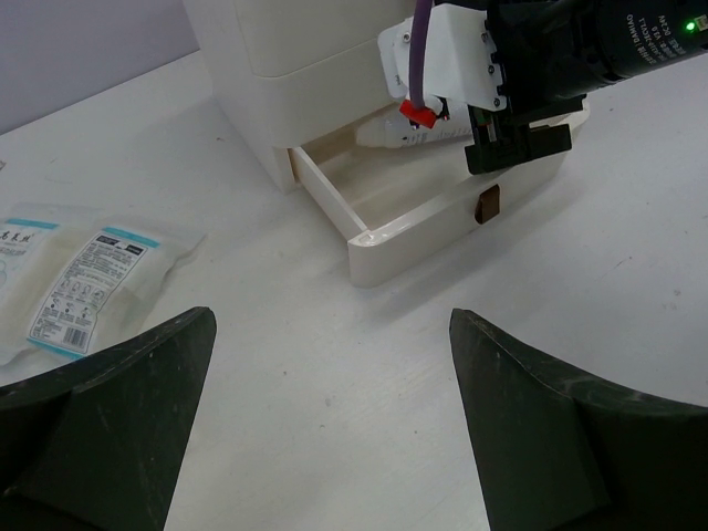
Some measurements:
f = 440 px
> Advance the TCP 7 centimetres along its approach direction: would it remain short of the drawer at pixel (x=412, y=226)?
Yes
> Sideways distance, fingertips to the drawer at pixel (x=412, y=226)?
57 millimetres right, more or less.
